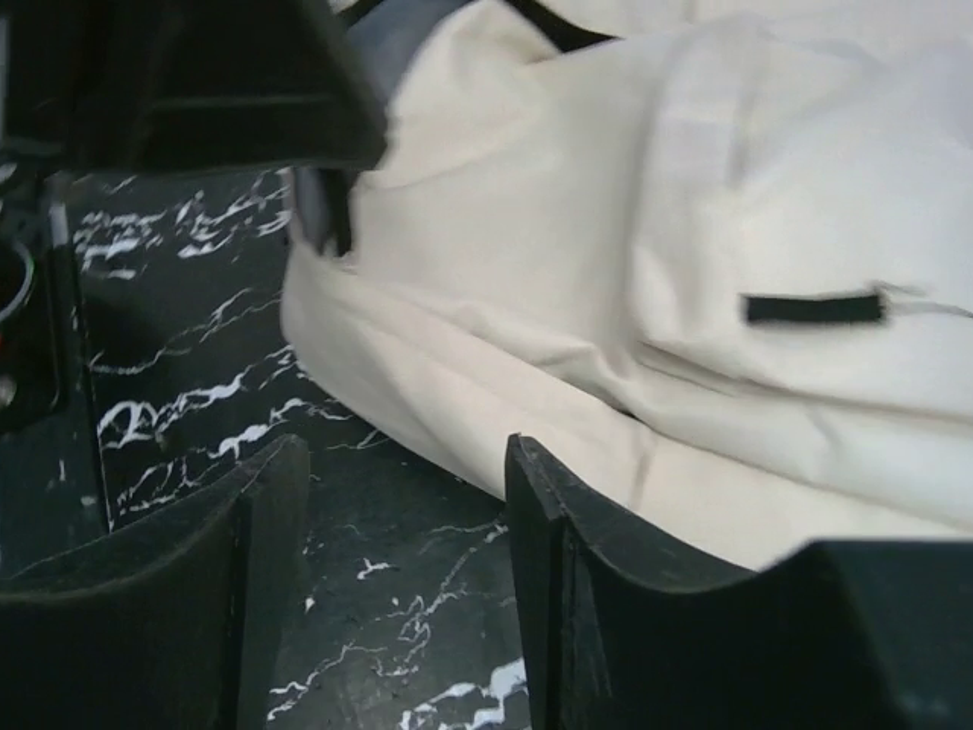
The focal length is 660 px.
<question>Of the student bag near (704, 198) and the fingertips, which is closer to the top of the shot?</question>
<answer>The student bag near (704, 198).</answer>
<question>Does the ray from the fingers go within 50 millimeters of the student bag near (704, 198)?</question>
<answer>No.</answer>
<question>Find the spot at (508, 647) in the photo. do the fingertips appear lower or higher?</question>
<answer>Higher.</answer>
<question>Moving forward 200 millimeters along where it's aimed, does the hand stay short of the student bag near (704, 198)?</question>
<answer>No.</answer>
